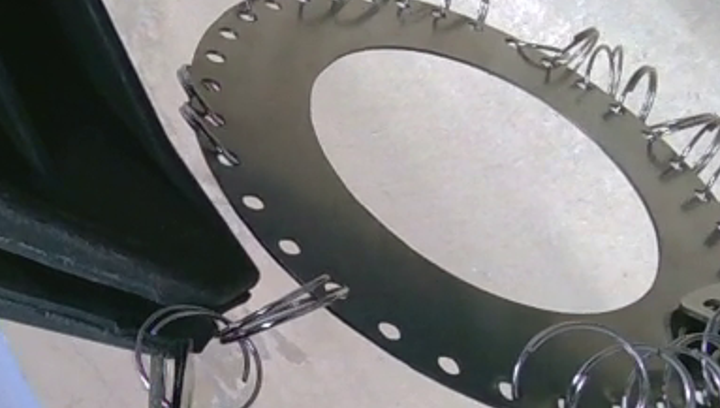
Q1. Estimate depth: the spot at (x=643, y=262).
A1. Depth: 31.3 cm.

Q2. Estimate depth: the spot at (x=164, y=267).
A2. Depth: 11.5 cm.

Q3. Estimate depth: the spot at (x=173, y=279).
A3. Depth: 11.5 cm.

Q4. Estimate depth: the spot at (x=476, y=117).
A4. Depth: 34.1 cm.

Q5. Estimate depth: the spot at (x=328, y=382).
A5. Depth: 43.1 cm.

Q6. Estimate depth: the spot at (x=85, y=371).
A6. Depth: 60.0 cm.

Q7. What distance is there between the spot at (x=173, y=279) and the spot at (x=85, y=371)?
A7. ~53.3 cm

